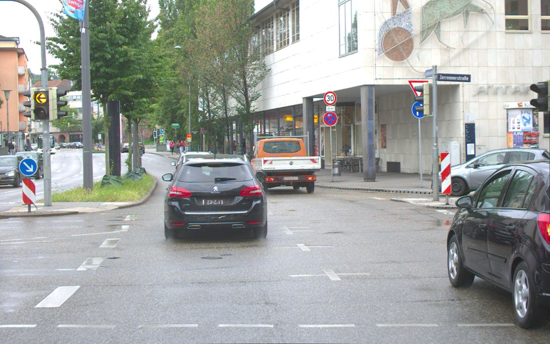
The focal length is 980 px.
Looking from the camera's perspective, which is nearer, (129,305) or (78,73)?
(129,305)

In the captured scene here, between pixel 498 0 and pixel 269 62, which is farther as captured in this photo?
pixel 269 62

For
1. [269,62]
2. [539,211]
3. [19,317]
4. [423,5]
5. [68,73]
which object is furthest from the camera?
[269,62]

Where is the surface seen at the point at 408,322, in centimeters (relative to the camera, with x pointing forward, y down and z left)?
(906, 142, -125)

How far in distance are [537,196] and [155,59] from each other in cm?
2628

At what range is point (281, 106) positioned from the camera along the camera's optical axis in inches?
2475

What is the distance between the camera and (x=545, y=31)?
39.9 metres

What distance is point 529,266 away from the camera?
27.0 ft

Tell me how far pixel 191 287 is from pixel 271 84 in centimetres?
5461

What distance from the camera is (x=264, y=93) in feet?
212

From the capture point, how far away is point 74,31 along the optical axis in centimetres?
3204

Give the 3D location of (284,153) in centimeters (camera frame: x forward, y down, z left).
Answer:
(3467, -52, -40)

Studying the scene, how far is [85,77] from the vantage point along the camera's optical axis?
31.9m

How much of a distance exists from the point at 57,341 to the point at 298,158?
80.0 ft

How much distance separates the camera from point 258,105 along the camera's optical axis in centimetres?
6472

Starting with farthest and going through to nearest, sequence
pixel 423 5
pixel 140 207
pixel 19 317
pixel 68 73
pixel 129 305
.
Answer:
pixel 423 5, pixel 68 73, pixel 140 207, pixel 129 305, pixel 19 317

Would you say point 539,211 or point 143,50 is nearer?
point 539,211

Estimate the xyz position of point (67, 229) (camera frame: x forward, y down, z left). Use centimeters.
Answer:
(1961, 121, 410)

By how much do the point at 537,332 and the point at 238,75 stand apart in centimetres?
5543

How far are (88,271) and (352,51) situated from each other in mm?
29329

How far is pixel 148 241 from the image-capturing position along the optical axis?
55.3 ft

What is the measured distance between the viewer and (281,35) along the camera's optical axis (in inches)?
2474

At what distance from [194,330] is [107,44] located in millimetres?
24011
